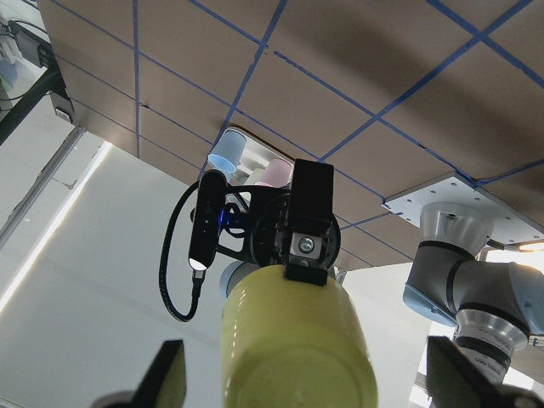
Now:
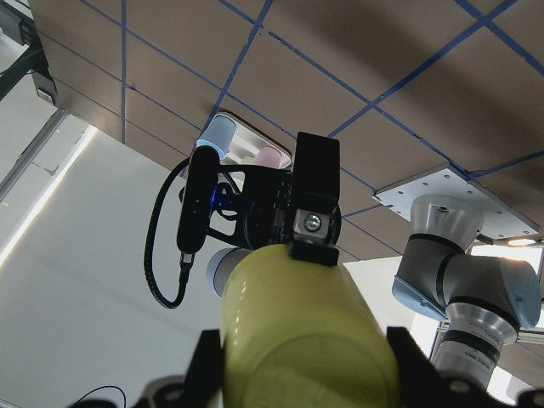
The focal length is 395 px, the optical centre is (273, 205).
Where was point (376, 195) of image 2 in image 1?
[385, 203]
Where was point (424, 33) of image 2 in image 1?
[423, 49]
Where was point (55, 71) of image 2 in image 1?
[72, 92]
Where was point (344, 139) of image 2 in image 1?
[351, 151]
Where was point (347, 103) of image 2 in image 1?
[352, 116]
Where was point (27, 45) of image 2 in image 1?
[45, 67]
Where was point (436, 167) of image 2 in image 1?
[443, 176]
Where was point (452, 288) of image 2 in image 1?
[462, 295]
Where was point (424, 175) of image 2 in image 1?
[431, 183]
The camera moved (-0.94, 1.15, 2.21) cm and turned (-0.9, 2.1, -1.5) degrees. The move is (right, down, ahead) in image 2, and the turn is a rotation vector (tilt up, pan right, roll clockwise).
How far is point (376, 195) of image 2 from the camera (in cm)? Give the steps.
Match in image 1: (385, 203)
Lens distortion: small
With the camera's turn undone = (385, 203) rotated by (0.9, -2.1, 1.5) degrees = (370, 200)
Disparity in x = 370 - 376 = -6 px, too small to triangulate
Depth by eye: about 94.7 cm
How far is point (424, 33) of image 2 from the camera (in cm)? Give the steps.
Match in image 1: (423, 49)
Lens distortion: small
With the camera's turn undone = (423, 49) rotated by (0.9, -2.1, 1.5) degrees = (412, 48)
Disparity in y = 48 - 33 = 15 px
Pixels from centre = 48 - 205 = -157 px
Depth = (focal length * move down - pixels from centre * move ahead) / disparity = (395 * 1.15 - (-157) * 2.21) / 15 = (454.25 - (-346.97)) / 15 = 801.22 / 15 = 53.4 cm
